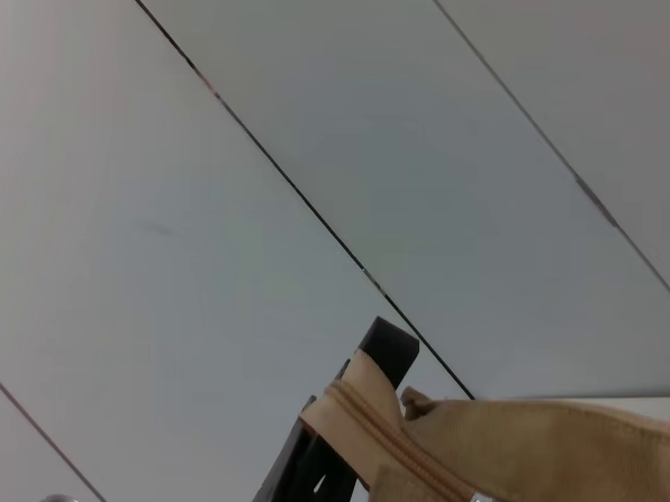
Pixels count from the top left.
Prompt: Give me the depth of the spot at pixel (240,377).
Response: The spot at pixel (240,377) sits about 79.1 centimeters away.

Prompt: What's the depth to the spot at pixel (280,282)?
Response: It's roughly 82.7 centimeters from the lens.

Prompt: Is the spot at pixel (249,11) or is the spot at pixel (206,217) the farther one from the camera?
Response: The spot at pixel (206,217).

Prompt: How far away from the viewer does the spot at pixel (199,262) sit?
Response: It's roughly 80.4 centimeters from the lens.

